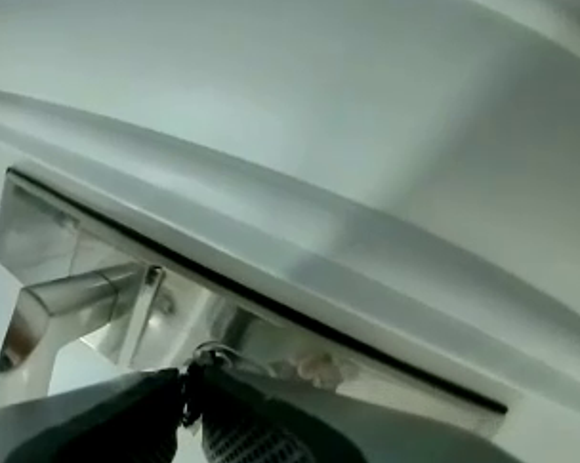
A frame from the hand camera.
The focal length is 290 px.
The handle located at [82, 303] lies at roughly 0.095 m from the camera.
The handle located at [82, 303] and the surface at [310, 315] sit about 0.095 m from each other.
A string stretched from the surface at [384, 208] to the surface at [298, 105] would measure 0.036 m.
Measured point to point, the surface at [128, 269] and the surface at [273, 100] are 0.100 m apart.
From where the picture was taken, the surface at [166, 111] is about 0.085 m away.
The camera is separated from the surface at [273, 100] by 0.078 m.
